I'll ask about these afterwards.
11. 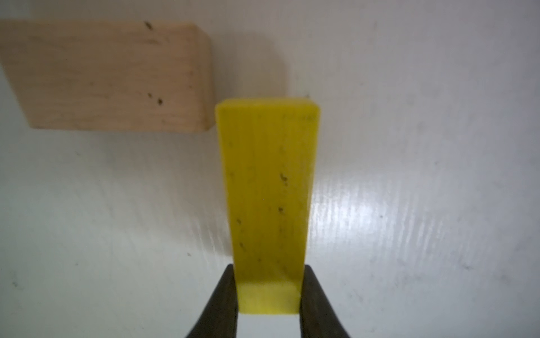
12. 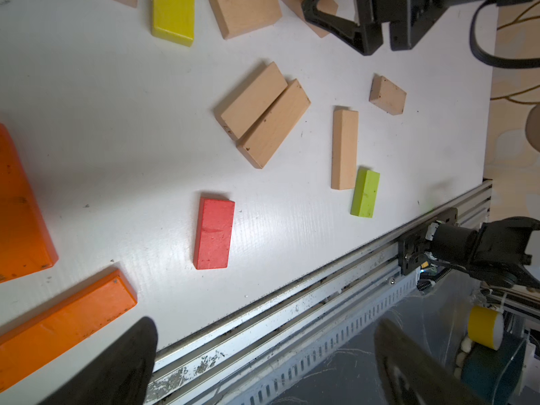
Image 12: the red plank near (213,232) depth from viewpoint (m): 0.20
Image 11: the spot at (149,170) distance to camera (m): 0.08
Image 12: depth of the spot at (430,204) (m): 0.43
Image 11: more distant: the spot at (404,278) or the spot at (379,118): spot at (404,278)
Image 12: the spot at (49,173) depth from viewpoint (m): 0.15
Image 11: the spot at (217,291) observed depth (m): 0.08
